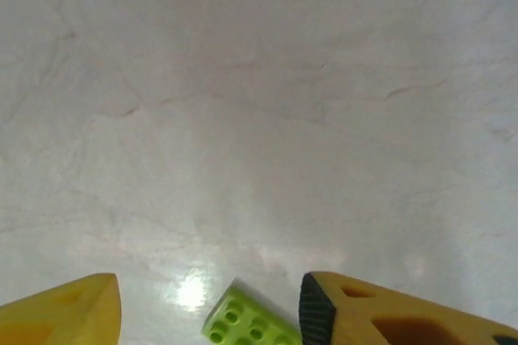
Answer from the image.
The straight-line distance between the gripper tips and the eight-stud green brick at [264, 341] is 16.7 cm.
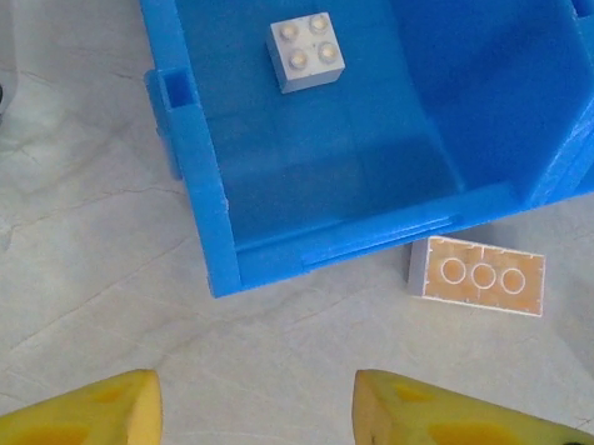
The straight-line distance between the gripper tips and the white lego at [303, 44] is 20.1 cm.
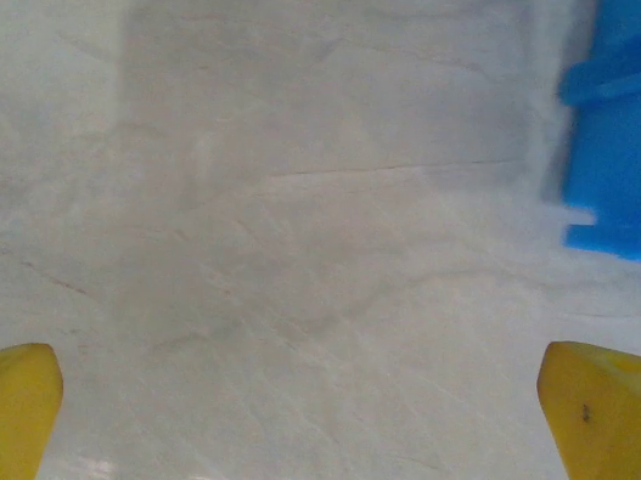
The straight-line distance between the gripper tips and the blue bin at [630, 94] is 15.9 cm.
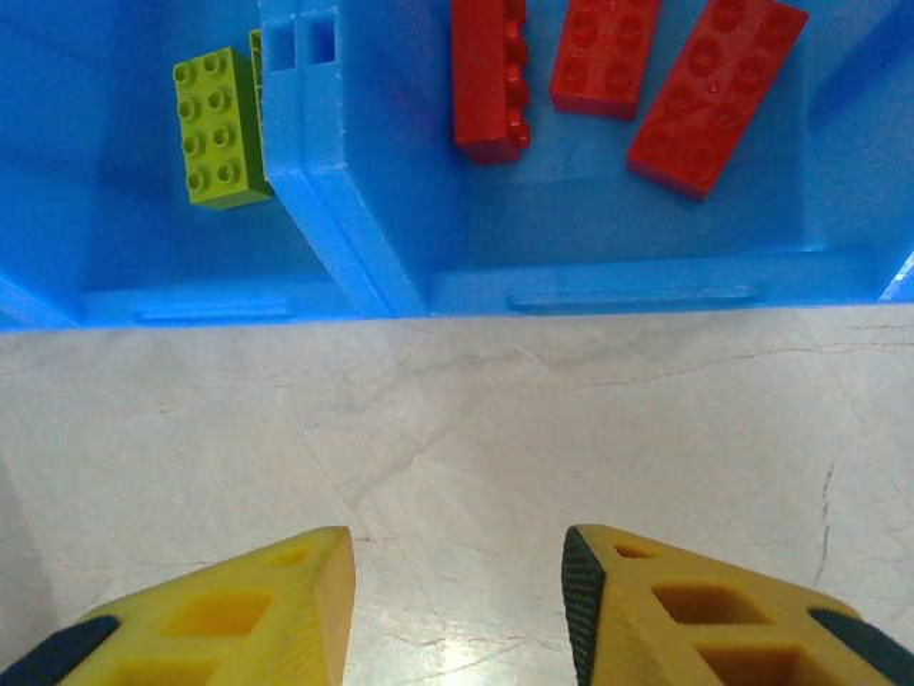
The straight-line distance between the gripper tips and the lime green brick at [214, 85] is 23.9 cm.
